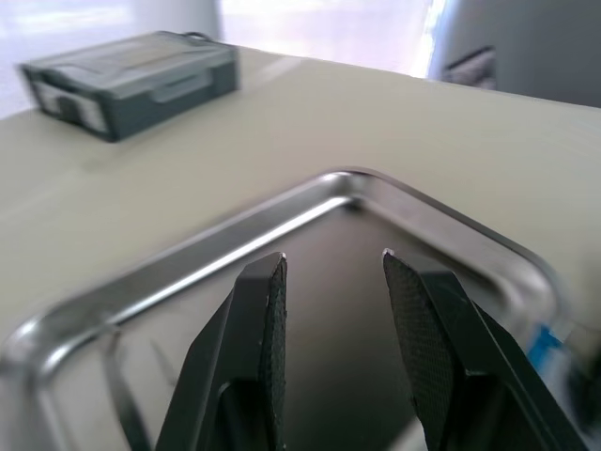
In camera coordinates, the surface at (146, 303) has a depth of 23.7 cm.
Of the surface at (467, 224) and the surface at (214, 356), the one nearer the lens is the surface at (214, 356).
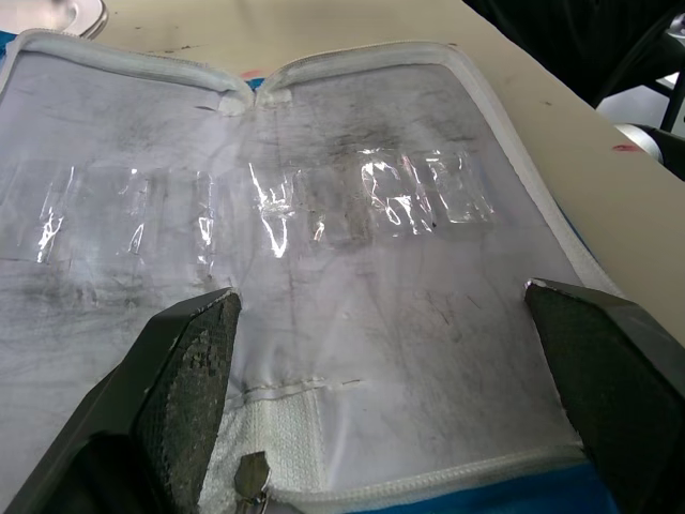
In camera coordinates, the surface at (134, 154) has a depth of 13.3 cm.
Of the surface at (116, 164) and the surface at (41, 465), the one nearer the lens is the surface at (41, 465).
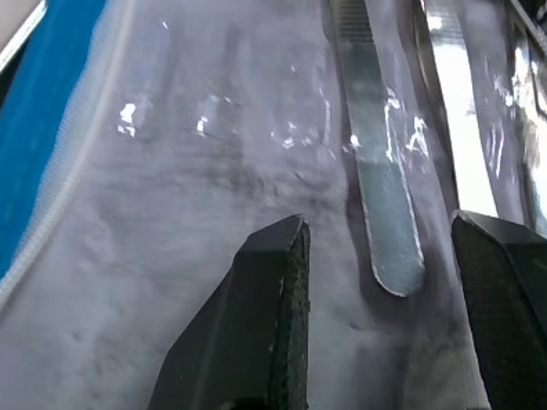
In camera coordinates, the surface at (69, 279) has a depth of 9.8 cm.
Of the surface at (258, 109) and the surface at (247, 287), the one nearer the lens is the surface at (247, 287).
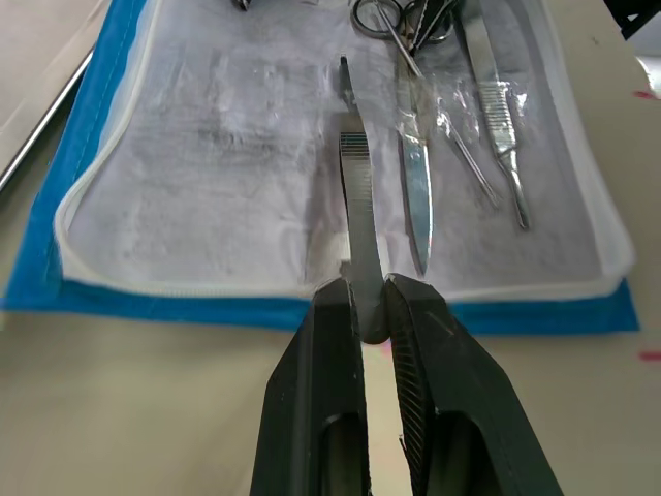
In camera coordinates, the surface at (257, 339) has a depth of 12.5 cm.
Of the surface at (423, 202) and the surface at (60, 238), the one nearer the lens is the surface at (60, 238).
